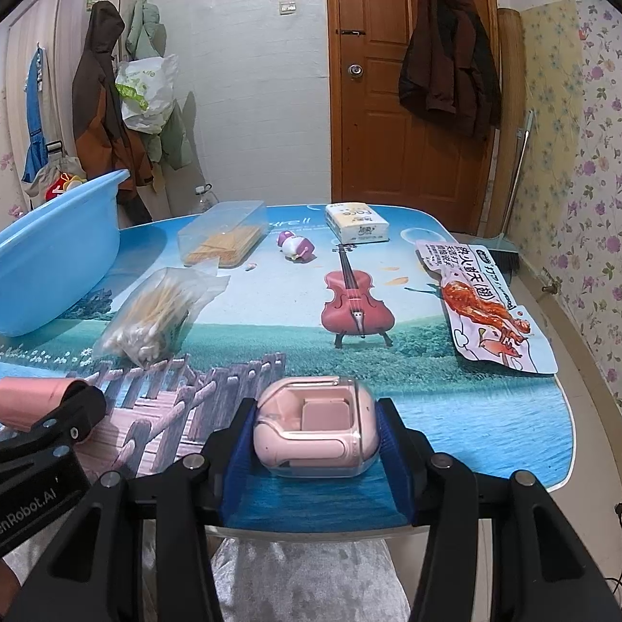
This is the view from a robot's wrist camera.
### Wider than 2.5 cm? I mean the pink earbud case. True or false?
true

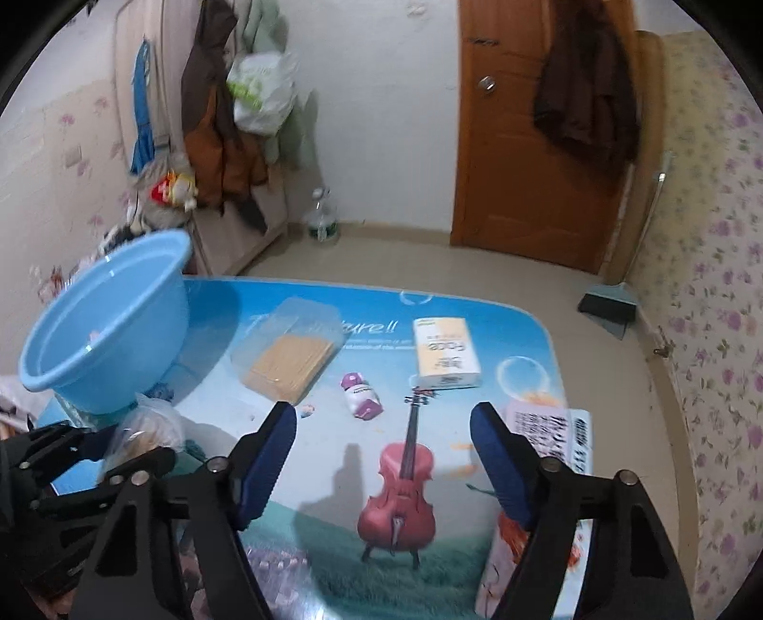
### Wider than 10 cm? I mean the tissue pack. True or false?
false

